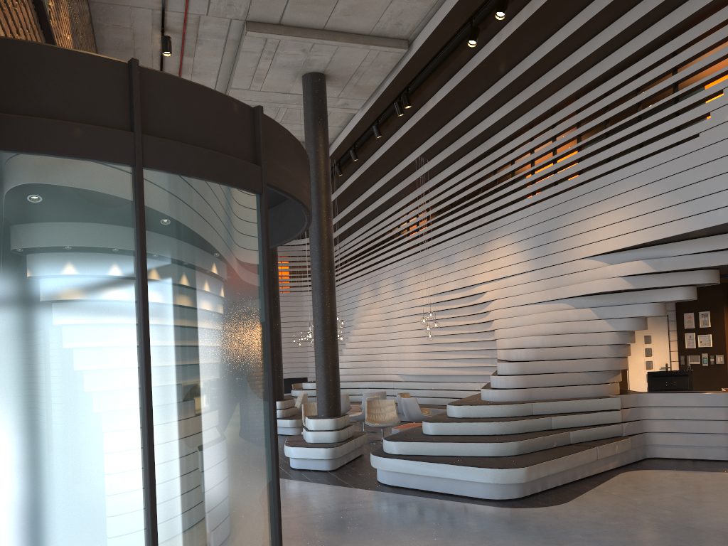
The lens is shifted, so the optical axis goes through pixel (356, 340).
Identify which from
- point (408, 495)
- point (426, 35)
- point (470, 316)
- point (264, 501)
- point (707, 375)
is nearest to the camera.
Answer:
point (264, 501)

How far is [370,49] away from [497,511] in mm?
6583

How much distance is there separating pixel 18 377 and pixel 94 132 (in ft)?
2.90

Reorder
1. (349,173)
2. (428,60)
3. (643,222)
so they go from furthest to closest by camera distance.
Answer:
(349,173) → (428,60) → (643,222)

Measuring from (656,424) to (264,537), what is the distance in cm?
758

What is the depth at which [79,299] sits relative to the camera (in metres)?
2.17

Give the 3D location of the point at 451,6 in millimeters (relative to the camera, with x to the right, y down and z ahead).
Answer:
(1189, -4218, 7897)

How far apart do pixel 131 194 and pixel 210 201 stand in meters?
0.34

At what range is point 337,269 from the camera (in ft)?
69.3

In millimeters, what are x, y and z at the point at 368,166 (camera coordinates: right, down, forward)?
(263, -3849, 13856)

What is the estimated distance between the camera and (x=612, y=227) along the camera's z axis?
332 inches

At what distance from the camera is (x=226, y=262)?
2.58 metres

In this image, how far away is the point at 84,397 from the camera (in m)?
2.17

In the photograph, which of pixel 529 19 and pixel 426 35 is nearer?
pixel 529 19

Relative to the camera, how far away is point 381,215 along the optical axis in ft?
55.6

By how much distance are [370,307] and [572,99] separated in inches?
372

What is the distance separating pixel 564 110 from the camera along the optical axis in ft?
30.7

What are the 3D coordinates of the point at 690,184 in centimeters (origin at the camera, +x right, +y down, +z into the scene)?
(385, -180, 723)

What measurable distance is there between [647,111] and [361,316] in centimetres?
1121

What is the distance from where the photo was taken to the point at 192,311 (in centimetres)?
244

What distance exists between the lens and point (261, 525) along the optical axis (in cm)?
268

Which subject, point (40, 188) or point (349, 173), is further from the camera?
point (349, 173)

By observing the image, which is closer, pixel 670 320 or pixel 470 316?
pixel 670 320
